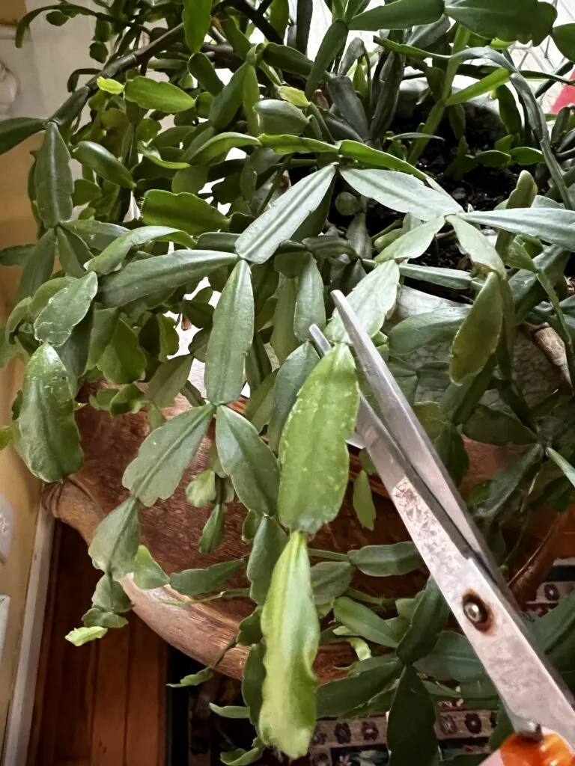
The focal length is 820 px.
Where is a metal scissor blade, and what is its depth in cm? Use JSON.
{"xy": [409, 431], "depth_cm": 21.3}
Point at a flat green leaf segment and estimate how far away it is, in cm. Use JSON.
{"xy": [289, 653], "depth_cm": 18.5}
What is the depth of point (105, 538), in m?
0.233
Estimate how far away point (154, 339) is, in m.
0.311
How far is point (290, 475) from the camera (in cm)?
19.9
